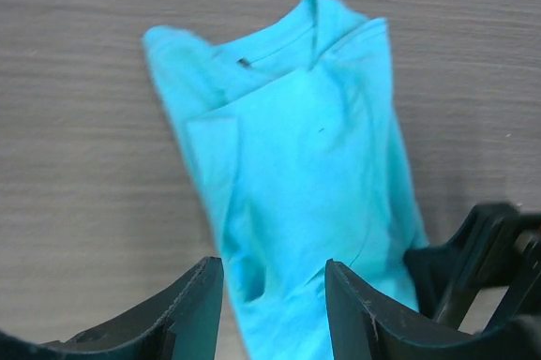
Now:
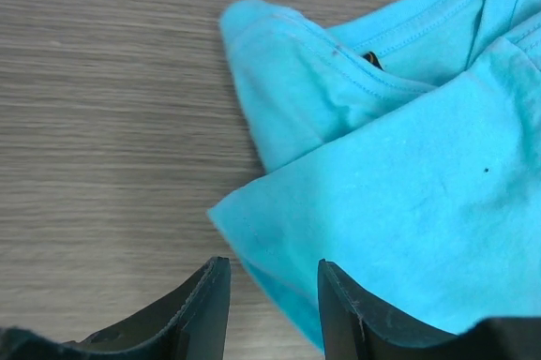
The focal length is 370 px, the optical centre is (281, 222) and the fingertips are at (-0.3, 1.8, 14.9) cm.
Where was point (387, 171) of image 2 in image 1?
[255, 128]
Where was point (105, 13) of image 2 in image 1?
[65, 36]
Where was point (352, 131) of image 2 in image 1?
[227, 102]
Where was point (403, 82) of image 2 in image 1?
[264, 76]
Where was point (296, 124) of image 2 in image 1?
[194, 99]
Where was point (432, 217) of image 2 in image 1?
[286, 157]
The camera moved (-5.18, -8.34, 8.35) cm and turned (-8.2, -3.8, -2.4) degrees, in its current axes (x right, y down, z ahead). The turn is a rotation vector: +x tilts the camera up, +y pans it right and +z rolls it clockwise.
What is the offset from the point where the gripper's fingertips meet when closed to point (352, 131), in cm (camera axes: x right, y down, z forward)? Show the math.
In image 1: (227, 102)
Lens distortion: small
Corrected for the turn = (227, 102) rotated by (8.2, 3.8, 2.4) degrees = (256, 40)
Shift in x = 256 − 352 = -96 px
Pixels from centre = 256 − 281 = -25 px
Depth = (focal length × move right − pixels from centre × move ahead) / shift = (370 × (-5.18) − (-25) × 8.35) / (-96) = (-1916.6 − (-208.75)) / (-96) = -1707.85 / (-96) = 17.8 cm
Right of the camera = (x − centre x) × depth / focal length = (352 − 281) × 17.8 / 370 = 3.4 cm
Down from the camera = (y − centre y) × depth / focal length = (131 − 222) × 17.8 / 370 = -4.4 cm
Offset = (right, down, depth) − fingertips = (3.4, -4.4, 17.8) − (-0.3, 1.8, 14.9) = (3.7, -6.2, 2.9) cm
Is that point where the fingertips would close? no
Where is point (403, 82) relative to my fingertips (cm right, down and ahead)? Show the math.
In image 1: (264, 76)
Lens distortion: small
Corrected for the turn = (264, 76) rotated by (8.2, 3.8, 2.4) degrees = (296, 11)
Shift in x = 296 − 403 = -107 px
Pixels from centre = 296 − 281 = 15 px
Depth = (focal length × move right − pixels from centre × move ahead) / shift = (370 × (-5.18) − 15 × 8.35) / (-107) = (-1916.6 − 125.25) / (-107) = -2041.85 / (-107) = 19.1 cm
Right of the camera = (x − centre x) × depth / focal length = (403 − 281) × 19.1 / 370 = 6.3 cm
Down from the camera = (y − centre y) × depth / focal length = (82 − 222) × 19.1 / 370 = -7.2 cm
Offset = (right, down, depth) − fingertips = (6.3, -7.2, 19.1) − (-0.3, 1.8, 14.9) = (6.6, -9.0, 4.2) cm
Is that point where the fingertips would close? no
